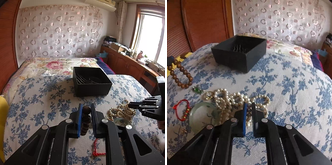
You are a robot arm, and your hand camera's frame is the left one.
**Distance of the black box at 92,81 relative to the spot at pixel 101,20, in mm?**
2252mm

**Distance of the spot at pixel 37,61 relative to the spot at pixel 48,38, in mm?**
901mm

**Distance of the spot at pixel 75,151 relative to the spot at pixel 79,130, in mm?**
123mm

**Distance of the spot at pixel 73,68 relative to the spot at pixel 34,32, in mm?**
1985mm

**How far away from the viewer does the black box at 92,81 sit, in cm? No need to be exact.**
33cm

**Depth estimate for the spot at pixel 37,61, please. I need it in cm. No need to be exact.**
113cm

